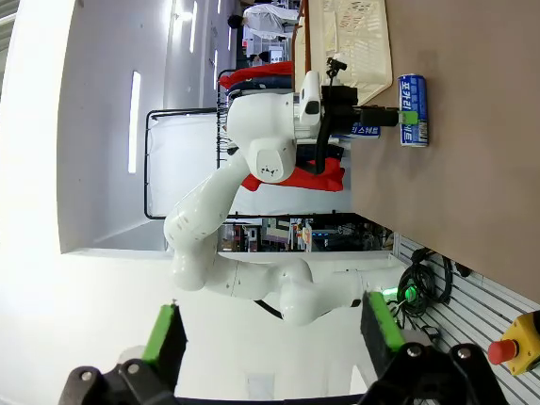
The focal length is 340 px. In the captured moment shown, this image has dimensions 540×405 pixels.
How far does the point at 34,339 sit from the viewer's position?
2.05 meters

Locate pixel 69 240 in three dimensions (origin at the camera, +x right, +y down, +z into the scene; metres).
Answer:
(-1.485, 0.280, 2.183)

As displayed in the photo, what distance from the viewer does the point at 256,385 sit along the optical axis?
2.11 metres

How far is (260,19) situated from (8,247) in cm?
413.9

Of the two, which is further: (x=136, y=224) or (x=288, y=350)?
(x=136, y=224)

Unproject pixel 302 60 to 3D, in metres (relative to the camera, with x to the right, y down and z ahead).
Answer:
(0.103, -0.465, 1.037)

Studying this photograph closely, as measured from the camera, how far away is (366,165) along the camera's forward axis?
0.98 metres

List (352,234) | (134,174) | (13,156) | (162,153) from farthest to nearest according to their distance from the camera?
(352,234) > (134,174) > (162,153) > (13,156)

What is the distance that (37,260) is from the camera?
201.6 cm

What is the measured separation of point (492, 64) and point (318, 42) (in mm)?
441

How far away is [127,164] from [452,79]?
332.0 centimetres

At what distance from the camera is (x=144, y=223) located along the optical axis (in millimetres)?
3727

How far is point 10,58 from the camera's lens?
1.87 m

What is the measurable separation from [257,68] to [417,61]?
5.508ft

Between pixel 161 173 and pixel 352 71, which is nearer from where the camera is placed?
pixel 352 71

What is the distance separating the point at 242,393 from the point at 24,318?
1.79m

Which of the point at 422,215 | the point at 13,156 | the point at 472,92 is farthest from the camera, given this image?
the point at 13,156

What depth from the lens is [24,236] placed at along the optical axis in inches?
78.94

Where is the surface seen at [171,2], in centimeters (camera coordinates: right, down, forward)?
(-142.0, -285.9, 410.4)

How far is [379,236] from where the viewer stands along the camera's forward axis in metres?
3.26

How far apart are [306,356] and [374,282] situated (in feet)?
4.54

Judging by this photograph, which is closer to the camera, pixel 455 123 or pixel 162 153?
pixel 455 123

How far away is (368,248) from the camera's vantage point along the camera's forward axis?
356.7 cm
